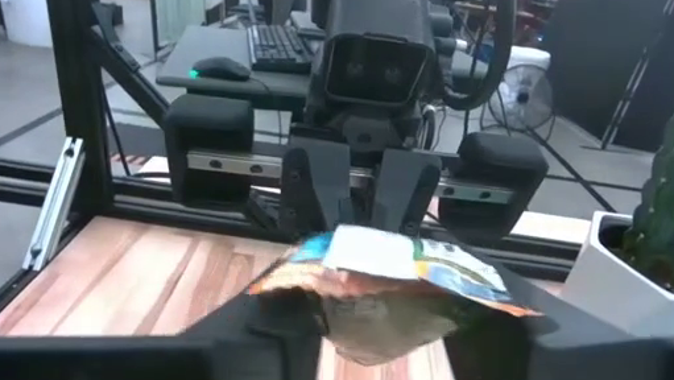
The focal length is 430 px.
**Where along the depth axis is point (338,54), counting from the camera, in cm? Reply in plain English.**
Point (338,54) appears at a camera distance of 19.4 cm.

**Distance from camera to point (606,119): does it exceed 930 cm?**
No

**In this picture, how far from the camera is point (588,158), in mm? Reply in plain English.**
The camera is separated from point (588,158) by 3425 mm.

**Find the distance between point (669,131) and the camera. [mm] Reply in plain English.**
Looking through the camera, point (669,131) is about 361 mm away.

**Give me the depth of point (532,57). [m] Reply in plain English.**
Seen from the camera, point (532,57) lies at a depth of 3.968 m.

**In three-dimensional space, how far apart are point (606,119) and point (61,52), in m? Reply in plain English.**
Straight-line distance, point (606,119) to point (61,52): 4.352 m.

